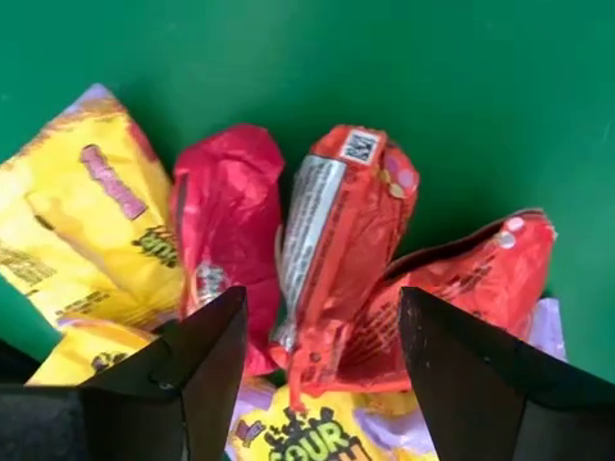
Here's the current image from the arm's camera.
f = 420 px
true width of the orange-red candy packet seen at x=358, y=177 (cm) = 2.7
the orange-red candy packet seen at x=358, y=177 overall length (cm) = 7.3
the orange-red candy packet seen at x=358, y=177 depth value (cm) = 10.8
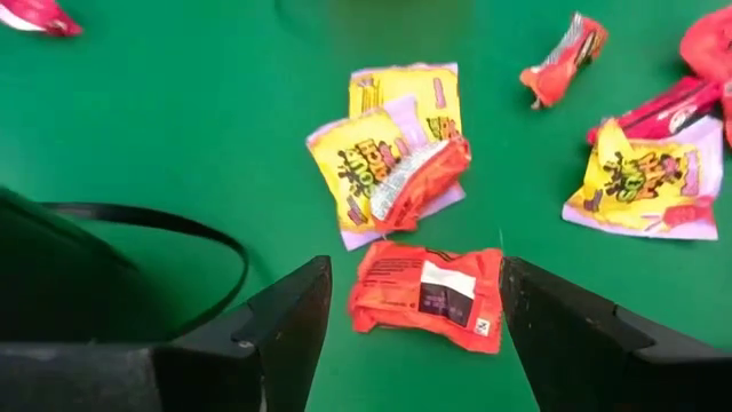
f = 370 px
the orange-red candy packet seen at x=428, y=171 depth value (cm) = 21.3
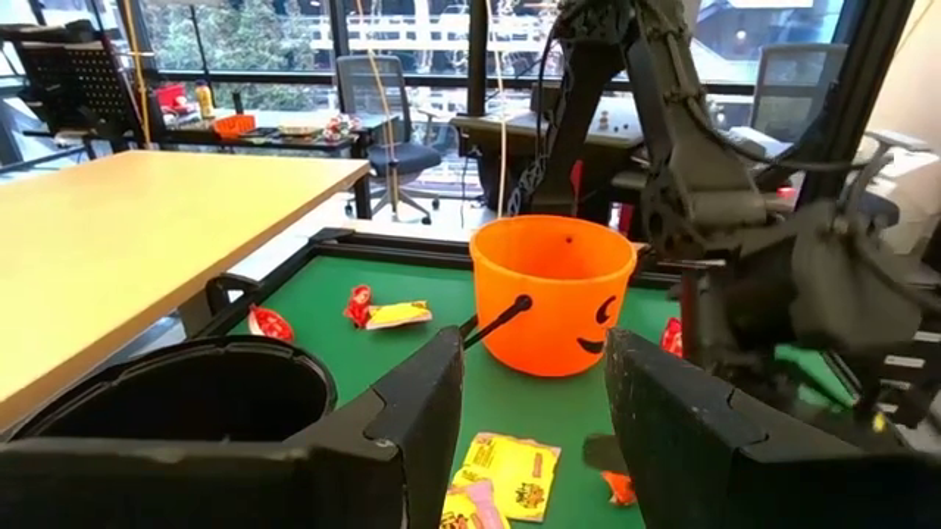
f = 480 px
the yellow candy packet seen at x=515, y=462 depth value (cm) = 41.1
